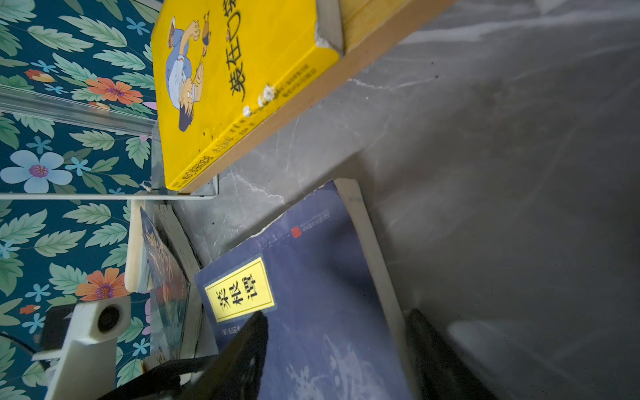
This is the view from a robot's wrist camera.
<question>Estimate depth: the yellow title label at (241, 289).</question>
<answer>15.9 cm</answer>
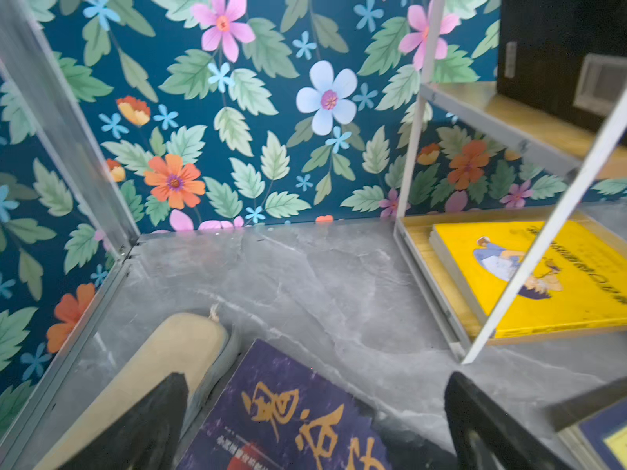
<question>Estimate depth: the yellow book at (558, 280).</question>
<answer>28.7 cm</answer>
